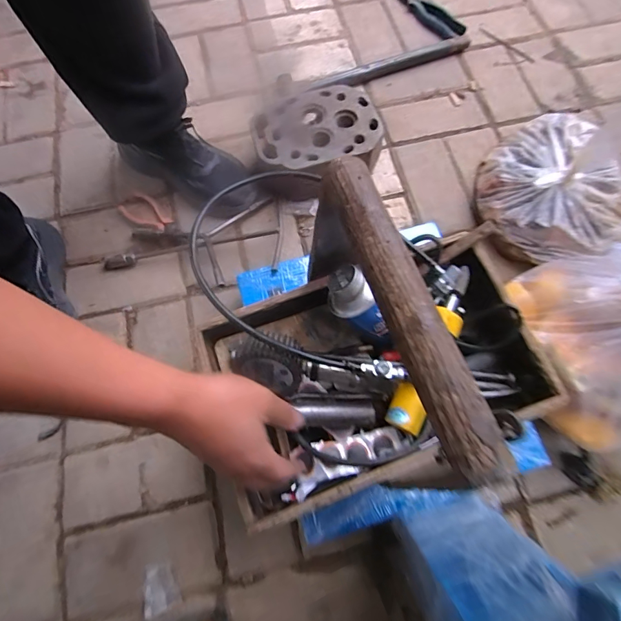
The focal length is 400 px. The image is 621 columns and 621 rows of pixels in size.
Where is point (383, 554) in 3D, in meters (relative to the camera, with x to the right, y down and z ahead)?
(0.094, 0.311, 0.509)

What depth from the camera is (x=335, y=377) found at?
0.428 metres

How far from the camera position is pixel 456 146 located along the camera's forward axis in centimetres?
71.0

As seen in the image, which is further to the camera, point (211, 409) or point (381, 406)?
point (381, 406)

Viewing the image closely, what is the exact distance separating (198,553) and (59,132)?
0.756m

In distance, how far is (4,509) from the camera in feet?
1.758

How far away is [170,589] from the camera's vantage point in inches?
19.49

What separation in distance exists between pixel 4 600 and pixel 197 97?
32.77 inches

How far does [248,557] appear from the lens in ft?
1.661

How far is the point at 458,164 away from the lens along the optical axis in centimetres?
70.8

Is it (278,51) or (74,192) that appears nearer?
(74,192)

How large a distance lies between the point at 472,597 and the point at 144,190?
711mm

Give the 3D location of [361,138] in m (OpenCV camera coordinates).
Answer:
(0.081, -0.272, 0.629)

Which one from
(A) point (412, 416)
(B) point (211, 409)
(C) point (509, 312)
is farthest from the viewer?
(C) point (509, 312)

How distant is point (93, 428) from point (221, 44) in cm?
76.7

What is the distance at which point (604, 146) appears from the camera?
65.1cm

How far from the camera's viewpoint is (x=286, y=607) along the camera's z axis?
488mm

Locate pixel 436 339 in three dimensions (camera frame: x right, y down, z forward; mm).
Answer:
(79, 18, 249)

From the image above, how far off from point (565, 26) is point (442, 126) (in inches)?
14.54

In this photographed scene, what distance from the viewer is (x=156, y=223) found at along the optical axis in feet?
2.184

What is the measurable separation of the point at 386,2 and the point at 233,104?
0.418 m

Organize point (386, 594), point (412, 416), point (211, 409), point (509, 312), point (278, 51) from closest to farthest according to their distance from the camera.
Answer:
1. point (211, 409)
2. point (412, 416)
3. point (509, 312)
4. point (386, 594)
5. point (278, 51)
